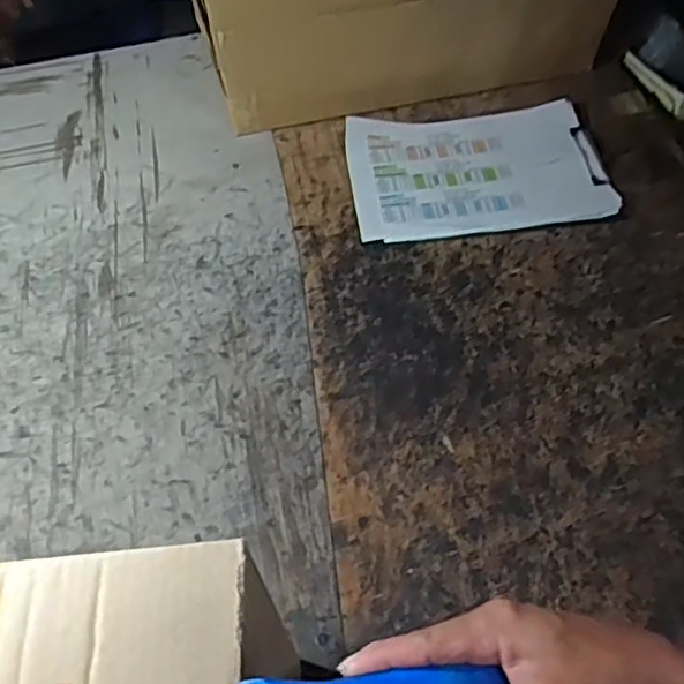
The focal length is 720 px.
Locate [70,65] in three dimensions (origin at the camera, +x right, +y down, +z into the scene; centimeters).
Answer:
(-41.9, -42.8, 110.6)

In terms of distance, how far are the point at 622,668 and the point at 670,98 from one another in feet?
2.85

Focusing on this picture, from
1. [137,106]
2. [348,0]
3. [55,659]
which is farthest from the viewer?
[137,106]

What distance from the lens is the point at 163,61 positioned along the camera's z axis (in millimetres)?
1092

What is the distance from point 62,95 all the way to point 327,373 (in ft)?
2.10

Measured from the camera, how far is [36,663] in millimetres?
372

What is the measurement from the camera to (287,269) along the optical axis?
2.846ft

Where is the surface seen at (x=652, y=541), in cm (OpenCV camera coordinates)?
(27.9, 18.0, 64.4)

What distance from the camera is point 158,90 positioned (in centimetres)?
107.2

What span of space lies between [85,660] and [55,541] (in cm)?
34.3

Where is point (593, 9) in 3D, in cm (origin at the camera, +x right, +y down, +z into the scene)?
(31.4, -41.5, 89.3)

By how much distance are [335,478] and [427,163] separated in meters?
0.46

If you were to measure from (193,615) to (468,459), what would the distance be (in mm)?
386

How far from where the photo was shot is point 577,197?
87.9 cm

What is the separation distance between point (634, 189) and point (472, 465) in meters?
0.41

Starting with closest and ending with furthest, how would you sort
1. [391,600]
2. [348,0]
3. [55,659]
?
[55,659], [391,600], [348,0]

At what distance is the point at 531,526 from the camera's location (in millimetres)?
664

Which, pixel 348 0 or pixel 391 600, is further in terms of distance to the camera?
pixel 348 0

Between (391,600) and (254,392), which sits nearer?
(391,600)

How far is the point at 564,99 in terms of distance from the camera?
37.54 inches

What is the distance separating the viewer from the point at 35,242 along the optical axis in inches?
36.16

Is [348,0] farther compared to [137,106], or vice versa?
[137,106]

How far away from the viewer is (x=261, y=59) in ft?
3.00
